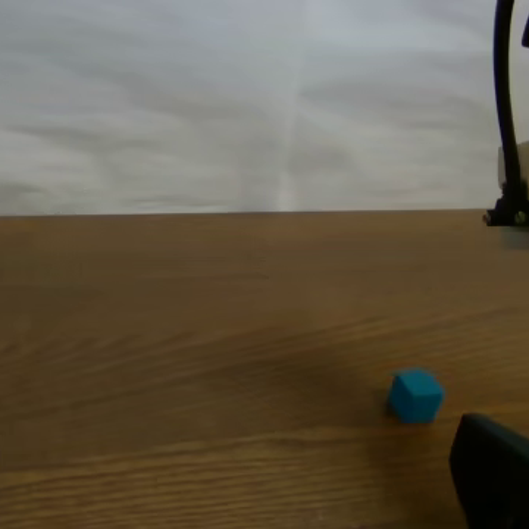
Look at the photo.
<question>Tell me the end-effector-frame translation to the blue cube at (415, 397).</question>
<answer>right: 12.8 cm, down: 16.0 cm, forward: 19.7 cm</answer>
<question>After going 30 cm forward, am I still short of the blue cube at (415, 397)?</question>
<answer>no</answer>
